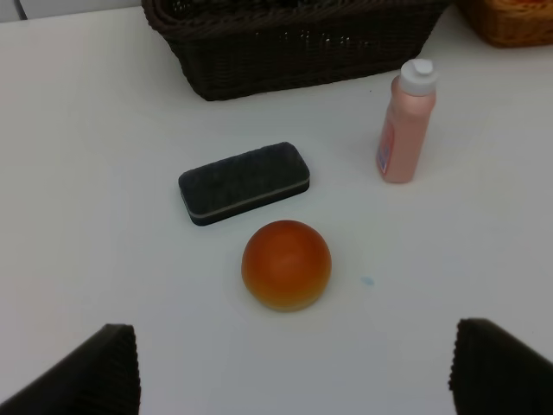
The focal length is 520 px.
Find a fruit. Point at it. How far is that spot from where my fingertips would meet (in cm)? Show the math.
Where the fingertips would meet: pixel (295, 338), depth ≈ 12.4 cm
Fruit: pixel (286, 263), depth ≈ 37.7 cm
Forward = object depth − fingertip depth = 37.7 − 12.4 = 25.3 cm
Right of the fingertips ≈ 0.1 cm
Down from the fingertips ≈ 0.8 cm
Total distance = √(forward² + right² + down²) = √(25.3² + 0.1² + 0.8²) = 25.3 cm
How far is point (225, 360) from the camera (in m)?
0.377
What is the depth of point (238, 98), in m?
0.549
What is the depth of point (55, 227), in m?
0.443
